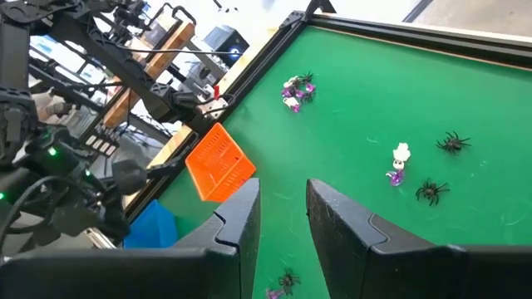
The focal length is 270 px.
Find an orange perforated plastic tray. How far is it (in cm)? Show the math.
Position in the image: (220, 167)
Endpoints: (194, 184), (238, 146)
Apparent size = sqrt((238 - 194)^2 + (184 - 146)^2) = 58 px
True size: about 12.5 cm
Depth = focal length * true size / apparent size = 270 * 12.5 / 58 = 58.2 cm
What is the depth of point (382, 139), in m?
0.380
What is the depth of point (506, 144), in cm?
28.3
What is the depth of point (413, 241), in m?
0.060
